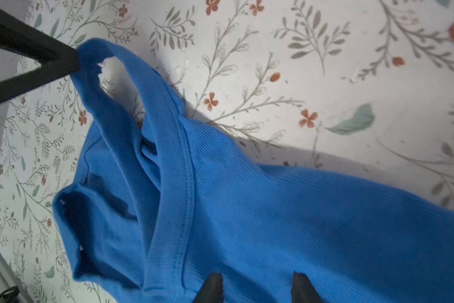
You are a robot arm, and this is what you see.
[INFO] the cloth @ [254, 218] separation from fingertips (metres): 0.05
